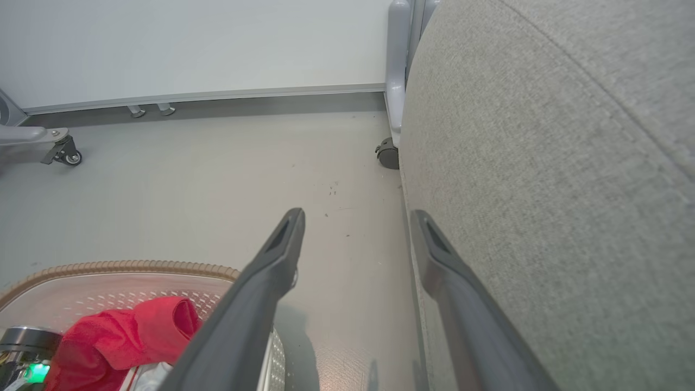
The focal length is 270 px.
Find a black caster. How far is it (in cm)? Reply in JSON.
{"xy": [386, 154], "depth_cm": 51.1}
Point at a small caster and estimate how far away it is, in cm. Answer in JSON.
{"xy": [69, 158], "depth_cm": 58.0}
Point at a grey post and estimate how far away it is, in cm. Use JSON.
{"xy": [398, 54], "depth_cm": 53.3}
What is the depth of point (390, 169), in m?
0.52
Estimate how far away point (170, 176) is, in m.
0.55
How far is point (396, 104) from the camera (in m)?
0.54
